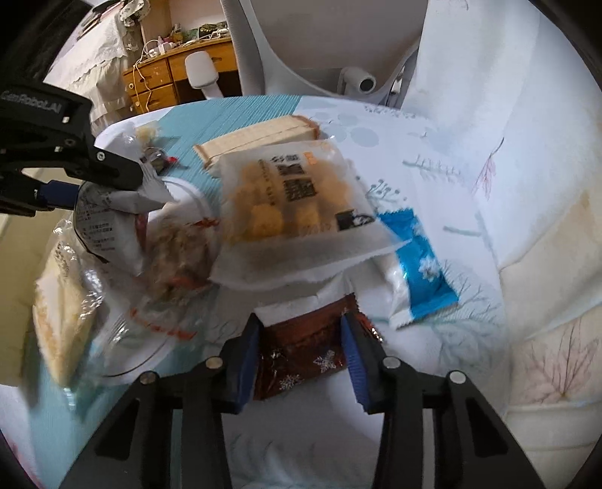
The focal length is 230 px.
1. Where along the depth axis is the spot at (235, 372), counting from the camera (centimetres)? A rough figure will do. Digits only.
7
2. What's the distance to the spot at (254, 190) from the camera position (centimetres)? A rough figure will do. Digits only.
13
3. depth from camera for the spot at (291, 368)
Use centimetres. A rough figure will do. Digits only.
11
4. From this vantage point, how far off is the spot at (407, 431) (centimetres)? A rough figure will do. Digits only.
4
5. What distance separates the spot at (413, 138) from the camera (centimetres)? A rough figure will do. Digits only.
24
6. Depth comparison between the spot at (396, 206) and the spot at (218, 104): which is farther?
spot at (218, 104)
